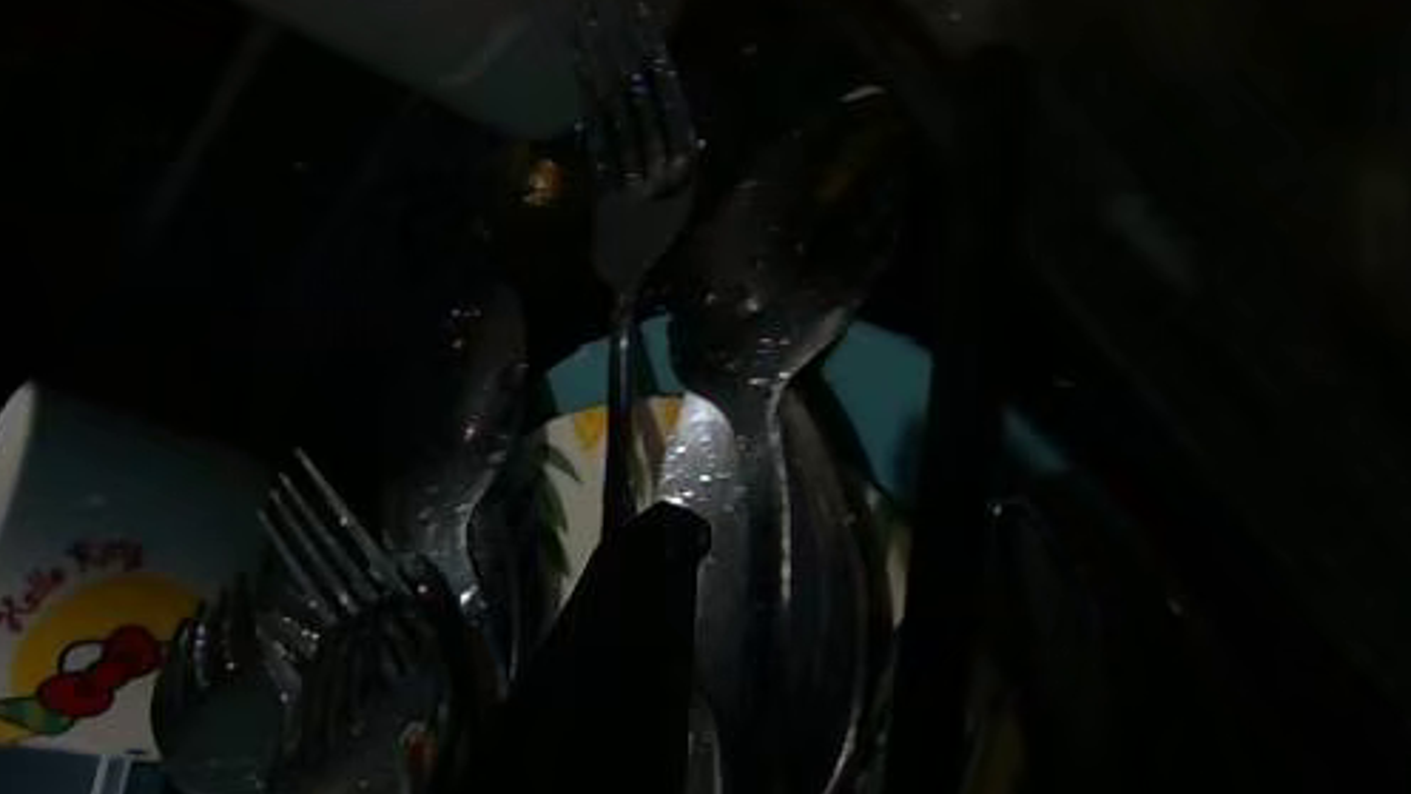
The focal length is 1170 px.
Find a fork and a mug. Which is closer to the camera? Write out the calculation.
Fork: pixel (638, 135), depth ~ 20.3 cm
Mug: pixel (95, 525), depth ~ 26.1 cm
Compare the depths: 20.3 < 26.1
Closer to the camera: fork
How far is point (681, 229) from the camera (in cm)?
18.6
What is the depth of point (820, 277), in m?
0.163
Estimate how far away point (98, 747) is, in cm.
27.7
